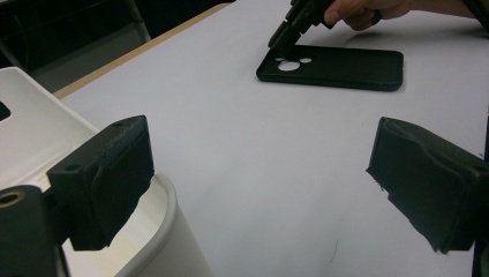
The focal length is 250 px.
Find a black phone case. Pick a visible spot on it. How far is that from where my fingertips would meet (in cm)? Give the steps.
Where the fingertips would meet: pixel (266, 143), depth ≈ 11.2 cm
Black phone case: pixel (340, 67), depth ≈ 31.2 cm
Forward = object depth − fingertip depth = 31.2 − 11.2 = 20.0 cm
Right of the fingertips ≈ 11.1 cm
Down from the fingertips ≈ -9.1 cm
Distance = √(forward² + right² + down²) = √(20.0² + 11.1² + (-9.1)²) = 24.6 cm
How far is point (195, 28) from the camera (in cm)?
53.6
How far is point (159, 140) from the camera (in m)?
0.271
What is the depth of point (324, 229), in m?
0.169
